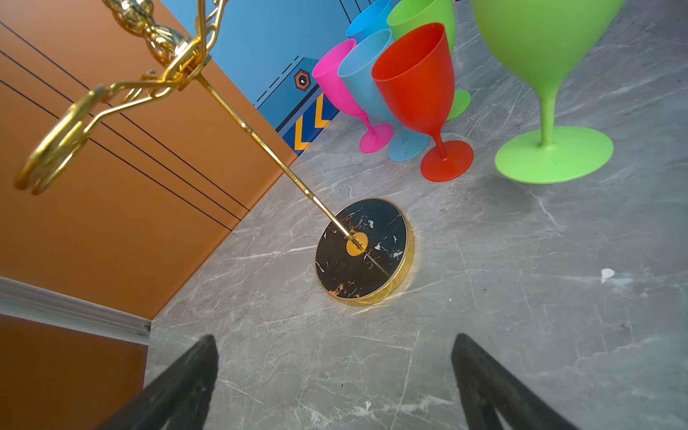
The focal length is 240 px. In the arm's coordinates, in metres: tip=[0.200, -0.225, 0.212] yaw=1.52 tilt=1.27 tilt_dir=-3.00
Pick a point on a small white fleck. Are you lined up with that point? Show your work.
Small white fleck: at (606, 274)
Spot straight below the gripper: (449, 407)
Gap right in the image ≈ 0.156 m
Gap up in the image ≈ 0.075 m
Image right, in the arm's axes = (cos(yaw), sin(yaw)) = (cos(1.52), sin(1.52)) = (0.051, 0.999)
Image up, in the arm's axes = (-sin(yaw), cos(yaw)) = (-0.999, 0.051)
Move = gap right · image right + gap up · image up = 0.156 · (0.051, 0.999) + 0.075 · (-0.999, 0.051) = (-0.067, 0.160) m
Goal = tip + move = (0.200, -0.225) + (-0.067, 0.160) = (0.133, -0.065) m
Length of the move = √((-0.067)² + 0.160²) = 0.173 m
Lined up (within 0.02 m)? 0.173 ≥ 0.02, so no
